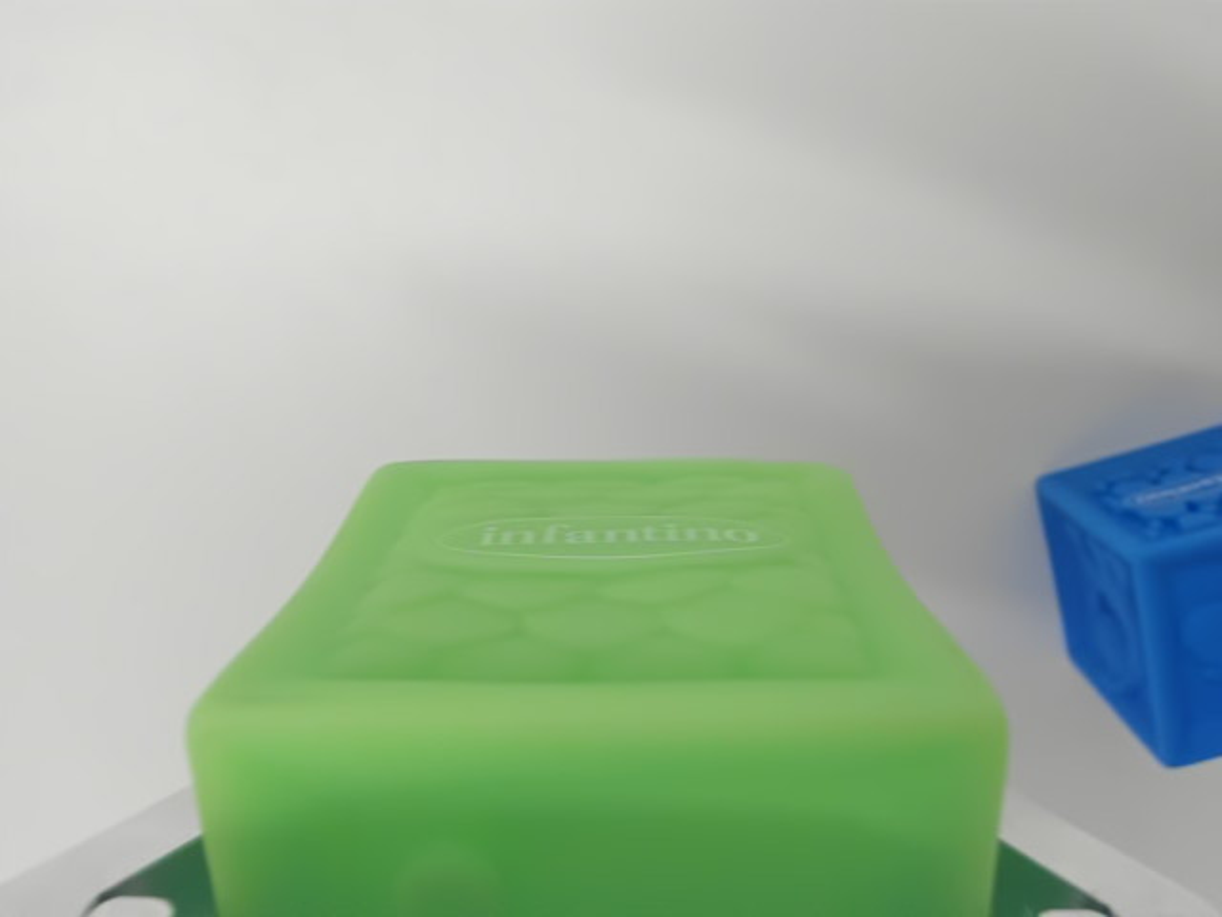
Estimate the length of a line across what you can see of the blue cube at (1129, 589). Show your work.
Physical size ≈ 6.6 cm
Opposite edges: (1129, 453), (1129, 725)
Size in the image = 725 − 453 = 272 px
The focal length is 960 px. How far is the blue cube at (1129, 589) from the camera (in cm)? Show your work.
Distance from the camera = focal length × physical size ÷ size in the image = 960 × 6.6 ÷ 272 = 23.3 cm
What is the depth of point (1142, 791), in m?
0.274
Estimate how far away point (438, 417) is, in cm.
24.6
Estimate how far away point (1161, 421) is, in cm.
24.6
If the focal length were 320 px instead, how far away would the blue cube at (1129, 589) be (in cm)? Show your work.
Distance from the camera = focal length × physical size ÷ size in the image = 320 × 6.6 ÷ 272 = 7.8 cm
